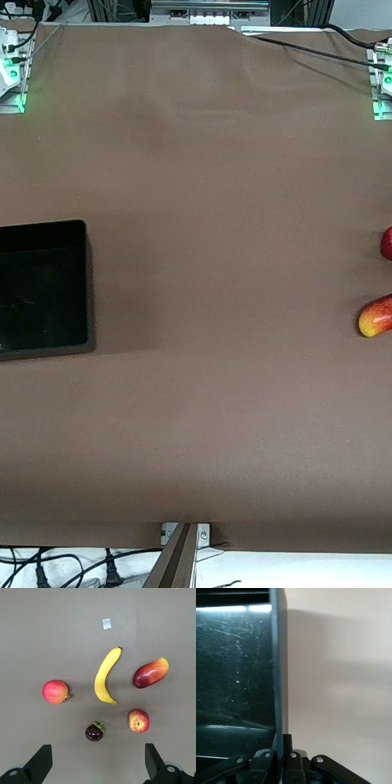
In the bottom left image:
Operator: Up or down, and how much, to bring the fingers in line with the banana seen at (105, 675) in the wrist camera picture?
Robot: up 2.8 inches
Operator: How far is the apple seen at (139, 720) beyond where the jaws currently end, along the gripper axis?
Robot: roughly 12.9 inches
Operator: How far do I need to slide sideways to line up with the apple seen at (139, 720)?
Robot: right 4.0 inches
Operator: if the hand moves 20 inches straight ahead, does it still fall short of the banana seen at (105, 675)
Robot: no
